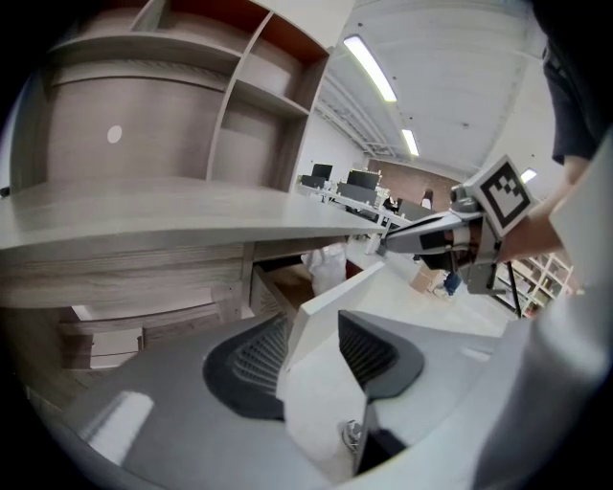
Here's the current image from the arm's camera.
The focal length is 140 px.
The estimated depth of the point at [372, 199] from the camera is 2.1 m.
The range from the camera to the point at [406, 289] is 1.5 m.
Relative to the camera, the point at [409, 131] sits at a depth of 2.1 m.
